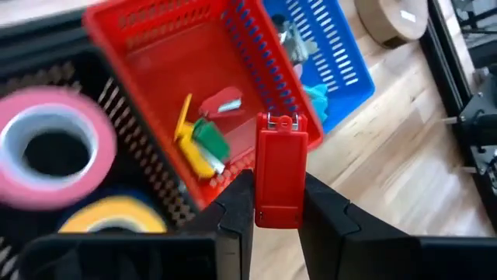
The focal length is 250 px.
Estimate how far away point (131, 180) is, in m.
0.192
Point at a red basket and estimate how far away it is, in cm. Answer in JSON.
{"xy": [147, 47], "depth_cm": 20.7}
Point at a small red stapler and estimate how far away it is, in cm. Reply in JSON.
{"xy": [280, 155], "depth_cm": 8.6}
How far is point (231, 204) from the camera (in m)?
0.073
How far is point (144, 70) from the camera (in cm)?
20.5
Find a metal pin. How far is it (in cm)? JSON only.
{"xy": [271, 124], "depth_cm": 8.8}
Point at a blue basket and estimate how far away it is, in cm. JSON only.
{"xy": [342, 62], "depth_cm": 27.7}
